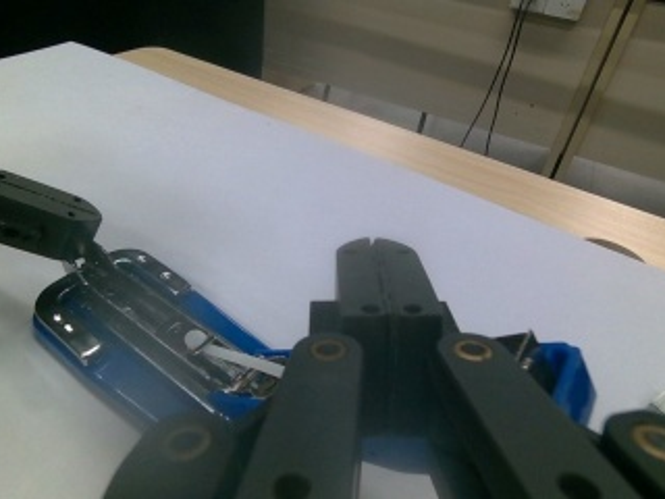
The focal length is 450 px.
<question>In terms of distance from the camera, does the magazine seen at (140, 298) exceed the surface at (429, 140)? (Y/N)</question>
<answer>N</answer>
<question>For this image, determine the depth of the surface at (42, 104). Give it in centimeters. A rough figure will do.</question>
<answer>36 centimeters from the camera.</answer>
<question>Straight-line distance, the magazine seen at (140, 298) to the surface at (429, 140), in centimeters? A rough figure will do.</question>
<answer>I'd say 31 centimeters.</answer>
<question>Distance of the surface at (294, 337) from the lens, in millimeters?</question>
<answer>Approximately 202 millimeters.</answer>
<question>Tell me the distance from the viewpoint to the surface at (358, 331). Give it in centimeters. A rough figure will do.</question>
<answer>Approximately 8 centimeters.</answer>
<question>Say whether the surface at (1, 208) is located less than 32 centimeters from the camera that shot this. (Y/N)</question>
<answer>Y</answer>
